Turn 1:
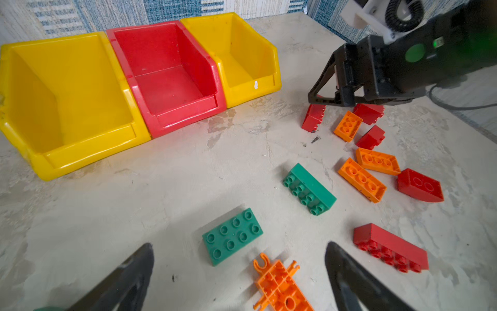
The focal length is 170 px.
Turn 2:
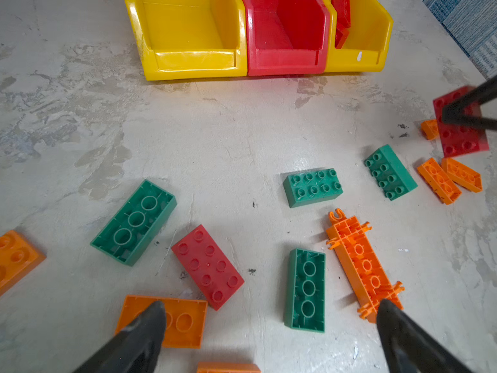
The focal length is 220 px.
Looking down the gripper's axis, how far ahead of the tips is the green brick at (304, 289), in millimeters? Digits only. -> 83
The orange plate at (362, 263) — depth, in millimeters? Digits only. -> 223
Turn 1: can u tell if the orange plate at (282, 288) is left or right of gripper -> right
